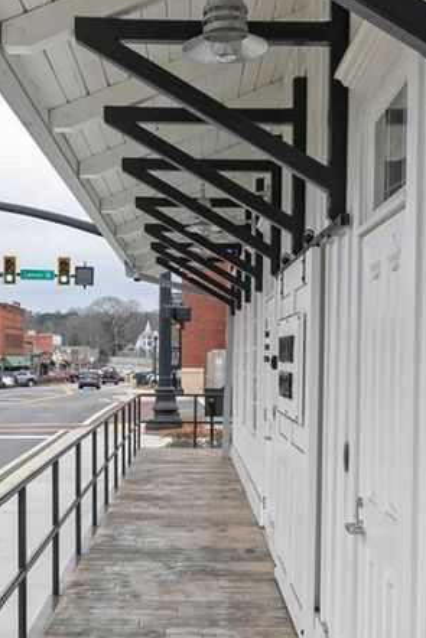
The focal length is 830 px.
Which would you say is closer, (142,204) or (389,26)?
(389,26)

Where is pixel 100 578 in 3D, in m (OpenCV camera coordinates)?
(-0.79, 1.82, 5.69)

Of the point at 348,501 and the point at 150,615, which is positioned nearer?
the point at 348,501

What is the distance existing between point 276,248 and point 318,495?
9.02ft

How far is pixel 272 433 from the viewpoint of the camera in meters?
6.38

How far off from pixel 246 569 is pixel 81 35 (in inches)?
157

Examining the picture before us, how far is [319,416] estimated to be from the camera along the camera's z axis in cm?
414

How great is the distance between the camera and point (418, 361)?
2.39 metres

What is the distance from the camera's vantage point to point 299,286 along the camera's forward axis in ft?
15.7

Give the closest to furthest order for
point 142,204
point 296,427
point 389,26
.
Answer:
point 389,26 < point 296,427 < point 142,204

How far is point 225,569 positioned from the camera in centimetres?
601

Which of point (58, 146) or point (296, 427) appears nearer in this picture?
point (296, 427)

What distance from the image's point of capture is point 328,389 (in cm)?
395

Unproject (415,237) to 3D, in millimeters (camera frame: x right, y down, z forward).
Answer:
(580, -232, 2426)

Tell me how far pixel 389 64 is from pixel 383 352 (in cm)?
100

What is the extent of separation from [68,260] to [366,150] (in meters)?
20.6

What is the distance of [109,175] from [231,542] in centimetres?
340

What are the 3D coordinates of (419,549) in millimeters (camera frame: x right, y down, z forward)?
(578, 645, 2303)

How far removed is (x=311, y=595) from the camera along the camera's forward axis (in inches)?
162

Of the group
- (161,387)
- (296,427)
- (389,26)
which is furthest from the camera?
(161,387)

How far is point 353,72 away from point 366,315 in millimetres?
974

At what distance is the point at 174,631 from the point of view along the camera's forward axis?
15.2 ft

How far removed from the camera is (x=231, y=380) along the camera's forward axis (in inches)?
501
